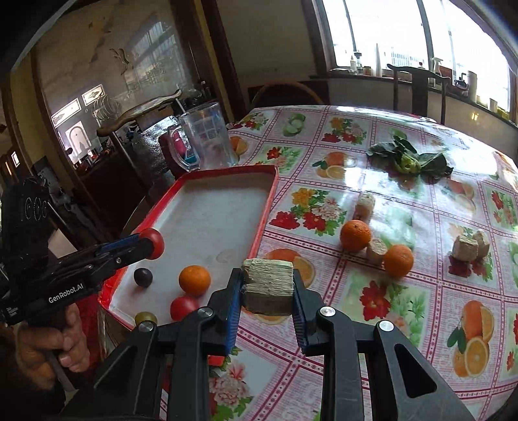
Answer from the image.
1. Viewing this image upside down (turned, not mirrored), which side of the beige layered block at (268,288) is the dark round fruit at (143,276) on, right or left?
right
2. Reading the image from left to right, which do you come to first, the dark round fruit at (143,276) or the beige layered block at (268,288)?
the dark round fruit
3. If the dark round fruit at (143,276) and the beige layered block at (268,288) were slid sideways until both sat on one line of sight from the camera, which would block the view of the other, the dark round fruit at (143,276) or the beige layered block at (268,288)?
the beige layered block
